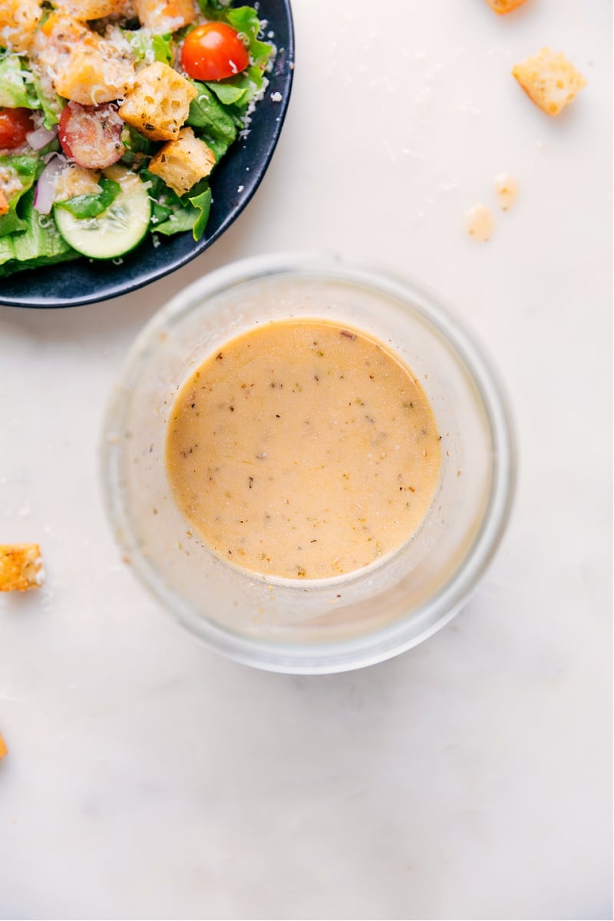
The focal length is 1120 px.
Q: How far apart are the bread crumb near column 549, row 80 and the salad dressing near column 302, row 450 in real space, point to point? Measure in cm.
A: about 16.2cm
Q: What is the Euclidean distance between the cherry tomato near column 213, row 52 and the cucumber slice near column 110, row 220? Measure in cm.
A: about 6.6cm
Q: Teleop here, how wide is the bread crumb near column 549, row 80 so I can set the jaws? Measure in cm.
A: about 2.0cm
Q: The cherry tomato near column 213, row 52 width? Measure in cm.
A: about 2.2cm
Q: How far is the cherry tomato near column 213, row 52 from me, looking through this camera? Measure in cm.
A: about 37.5cm
